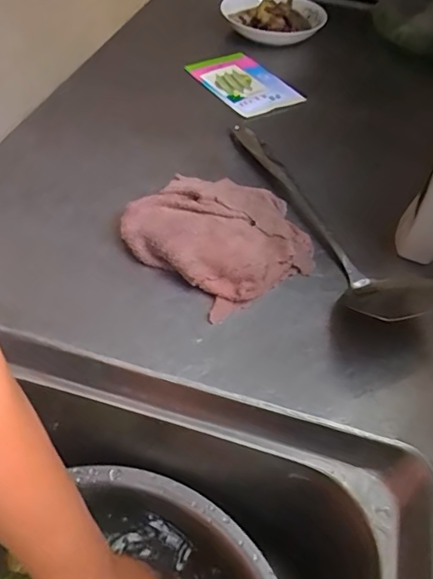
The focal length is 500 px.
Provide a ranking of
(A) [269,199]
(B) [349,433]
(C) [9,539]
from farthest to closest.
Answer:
(A) [269,199] > (B) [349,433] > (C) [9,539]

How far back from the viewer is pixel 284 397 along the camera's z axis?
15.17 inches

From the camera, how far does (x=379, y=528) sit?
356mm

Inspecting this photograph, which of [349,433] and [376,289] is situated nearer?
[349,433]

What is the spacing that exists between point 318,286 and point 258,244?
2.72 inches

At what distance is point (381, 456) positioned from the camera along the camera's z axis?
374 mm

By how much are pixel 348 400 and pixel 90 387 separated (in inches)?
8.20

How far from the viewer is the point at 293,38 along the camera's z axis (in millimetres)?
798

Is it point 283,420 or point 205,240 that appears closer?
point 283,420

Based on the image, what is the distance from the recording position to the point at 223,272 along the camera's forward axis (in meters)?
0.445

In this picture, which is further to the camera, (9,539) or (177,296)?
(177,296)

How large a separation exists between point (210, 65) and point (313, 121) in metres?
0.398

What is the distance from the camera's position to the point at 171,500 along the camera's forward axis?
0.448 meters

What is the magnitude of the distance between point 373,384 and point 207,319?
0.484 ft

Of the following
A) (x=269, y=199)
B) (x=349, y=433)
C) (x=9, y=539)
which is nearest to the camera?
(x=9, y=539)

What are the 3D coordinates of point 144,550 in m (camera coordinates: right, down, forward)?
(-0.065, 0.236, 0.450)

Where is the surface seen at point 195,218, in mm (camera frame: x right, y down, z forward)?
(-20, -67, 468)

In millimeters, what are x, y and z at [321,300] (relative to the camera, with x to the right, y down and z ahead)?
(97, 10, 459)

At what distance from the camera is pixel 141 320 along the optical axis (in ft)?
1.411

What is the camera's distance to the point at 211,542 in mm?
438

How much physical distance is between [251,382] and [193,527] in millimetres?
158

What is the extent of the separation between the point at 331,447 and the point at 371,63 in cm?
77.2

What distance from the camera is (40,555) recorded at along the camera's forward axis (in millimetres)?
325
